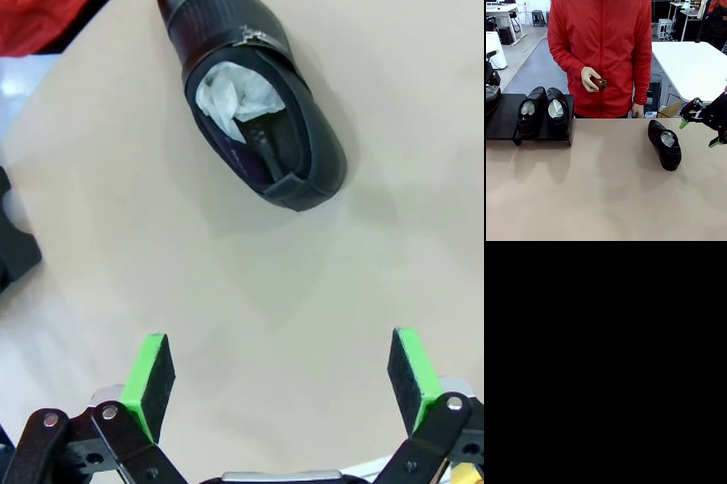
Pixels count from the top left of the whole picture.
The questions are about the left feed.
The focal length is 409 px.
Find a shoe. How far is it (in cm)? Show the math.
Pixel: (254, 114)
Endpoints: (193, 111), (294, 61)
Apparent size = sqrt((294 - 193)^2 + (111 - 61)^2) = 113 px
Actual size ≈ 8.6 cm
Depth = focal length * actual size / apparent size = 409 * 8.6 / 113 = 31.1 cm
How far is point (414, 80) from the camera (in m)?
0.31
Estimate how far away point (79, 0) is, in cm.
55.0
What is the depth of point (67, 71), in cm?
44.3
